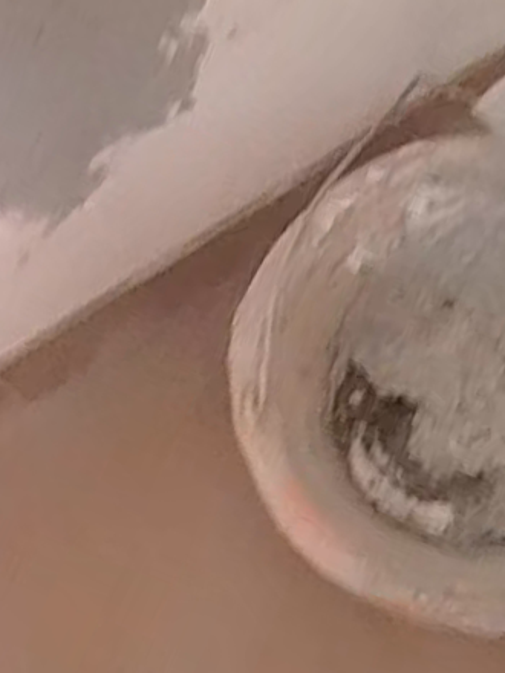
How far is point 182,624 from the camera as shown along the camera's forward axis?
2.112 feet

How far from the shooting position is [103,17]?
41.1 centimetres

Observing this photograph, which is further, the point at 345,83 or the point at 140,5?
the point at 345,83

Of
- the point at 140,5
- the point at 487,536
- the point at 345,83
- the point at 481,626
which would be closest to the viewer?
the point at 140,5

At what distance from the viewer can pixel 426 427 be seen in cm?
64.1

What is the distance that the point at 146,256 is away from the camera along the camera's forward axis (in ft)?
1.945

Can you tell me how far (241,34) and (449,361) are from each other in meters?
0.263

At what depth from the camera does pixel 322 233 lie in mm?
536

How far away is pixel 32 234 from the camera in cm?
50.7

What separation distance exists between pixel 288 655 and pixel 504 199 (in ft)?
1.023

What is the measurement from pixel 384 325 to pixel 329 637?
20.2 cm

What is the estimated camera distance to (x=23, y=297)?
1.813 feet

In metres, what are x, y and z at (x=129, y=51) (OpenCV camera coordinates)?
(-0.051, -0.120, 0.439)

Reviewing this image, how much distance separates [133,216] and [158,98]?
3.30 inches

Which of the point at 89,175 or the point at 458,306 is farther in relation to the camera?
the point at 458,306

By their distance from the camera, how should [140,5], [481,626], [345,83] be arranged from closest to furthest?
[140,5], [481,626], [345,83]

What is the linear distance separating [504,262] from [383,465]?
0.503ft

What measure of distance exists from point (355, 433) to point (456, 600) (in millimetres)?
193

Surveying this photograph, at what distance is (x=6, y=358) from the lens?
1.955 feet

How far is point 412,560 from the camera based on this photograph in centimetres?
49.1

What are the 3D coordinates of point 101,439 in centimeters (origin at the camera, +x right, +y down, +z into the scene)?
(-9.9, 6.9, 67.0)

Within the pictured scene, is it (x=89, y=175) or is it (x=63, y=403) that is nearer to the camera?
(x=89, y=175)

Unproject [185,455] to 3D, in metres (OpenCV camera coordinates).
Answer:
(-0.043, 0.078, 0.661)
